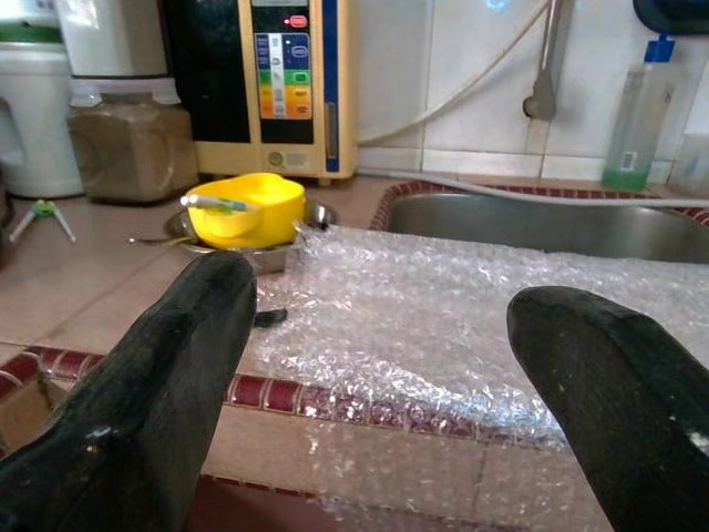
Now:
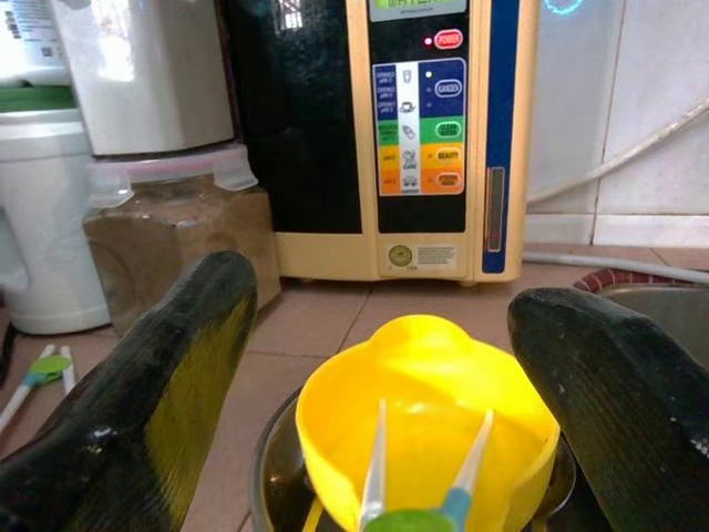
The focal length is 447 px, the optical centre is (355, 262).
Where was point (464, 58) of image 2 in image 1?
[308, 34]
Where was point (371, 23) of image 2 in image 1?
[253, 7]
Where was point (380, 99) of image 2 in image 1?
[259, 55]
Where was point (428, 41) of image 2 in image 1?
[286, 21]
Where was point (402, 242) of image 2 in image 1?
[276, 149]
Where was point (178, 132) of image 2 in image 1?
[129, 64]
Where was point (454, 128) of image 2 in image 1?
[304, 76]
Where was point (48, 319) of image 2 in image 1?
[37, 186]
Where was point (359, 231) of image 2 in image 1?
[249, 141]
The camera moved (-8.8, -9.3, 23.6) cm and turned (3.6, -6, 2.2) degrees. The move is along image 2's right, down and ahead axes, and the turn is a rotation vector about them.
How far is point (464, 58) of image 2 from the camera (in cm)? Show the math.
Same point in image 1: (308, 34)
Lens distortion: small
With the camera's turn undone = (308, 34) rotated by (-3.6, 6, -2.2) degrees = (348, 71)
Shift in x = 348 − 464 = -116 px
Pixels from centre = 348 − 355 = -7 px
Depth = (focal length × move right − pixels from centre × move ahead) / shift = (447 × (-8.8) − (-7) × 23.6) / (-116) = (-3933.6 − (-165.2)) / (-116) = -3768.4 / (-116) = 32.5 cm
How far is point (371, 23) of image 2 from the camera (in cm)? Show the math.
Same point in image 1: (253, 7)
Lens distortion: small
With the camera's turn undone = (253, 7) rotated by (-3.6, 6, -2.2) degrees = (295, 50)
Shift in x = 295 − 371 = -76 px
Pixels from centre = 295 − 355 = -60 px
Depth = (focal length × move right − pixels from centre × move ahead) / shift = (447 × (-8.8) − (-60) × 23.6) / (-76) = (-3933.6 − (-1416)) / (-76) = -2517.6 / (-76) = 33.1 cm
